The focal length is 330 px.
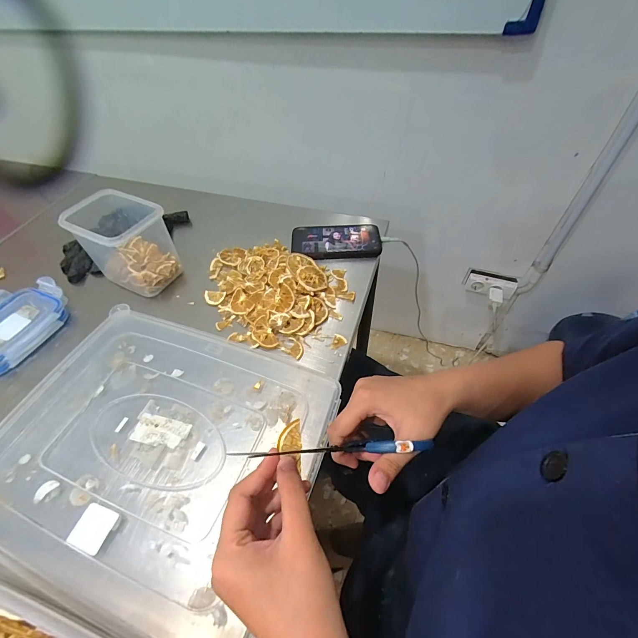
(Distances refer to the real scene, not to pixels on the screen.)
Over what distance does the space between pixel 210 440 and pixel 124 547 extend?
11.5cm

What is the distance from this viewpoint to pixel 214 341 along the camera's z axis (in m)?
0.45

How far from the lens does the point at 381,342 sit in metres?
1.31

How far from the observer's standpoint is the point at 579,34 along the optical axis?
66.9 cm

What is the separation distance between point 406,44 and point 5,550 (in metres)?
0.95

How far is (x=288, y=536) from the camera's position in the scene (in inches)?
8.89

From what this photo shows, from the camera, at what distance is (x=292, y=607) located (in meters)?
0.20

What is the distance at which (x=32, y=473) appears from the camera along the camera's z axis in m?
0.35

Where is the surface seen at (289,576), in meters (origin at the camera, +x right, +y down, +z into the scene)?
(-0.018, 0.163, 0.211)

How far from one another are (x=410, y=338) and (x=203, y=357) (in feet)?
3.31

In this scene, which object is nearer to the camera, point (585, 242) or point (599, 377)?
point (599, 377)

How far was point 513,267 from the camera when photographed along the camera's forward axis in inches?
38.18

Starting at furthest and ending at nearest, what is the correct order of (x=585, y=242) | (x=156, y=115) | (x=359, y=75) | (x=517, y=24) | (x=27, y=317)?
1. (x=156, y=115)
2. (x=585, y=242)
3. (x=359, y=75)
4. (x=517, y=24)
5. (x=27, y=317)

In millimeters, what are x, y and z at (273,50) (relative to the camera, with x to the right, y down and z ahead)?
(-103, -608, 757)

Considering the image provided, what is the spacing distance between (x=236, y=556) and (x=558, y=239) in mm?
1013

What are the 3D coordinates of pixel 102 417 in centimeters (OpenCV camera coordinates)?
(-25.2, 11.5, 39.0)

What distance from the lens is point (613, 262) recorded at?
2.806 ft

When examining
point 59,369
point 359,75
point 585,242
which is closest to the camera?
point 59,369

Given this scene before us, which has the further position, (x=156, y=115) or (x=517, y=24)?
(x=156, y=115)

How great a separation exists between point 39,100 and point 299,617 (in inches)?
62.92

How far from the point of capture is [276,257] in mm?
552

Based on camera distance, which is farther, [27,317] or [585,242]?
[585,242]

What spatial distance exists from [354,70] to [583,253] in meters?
0.73
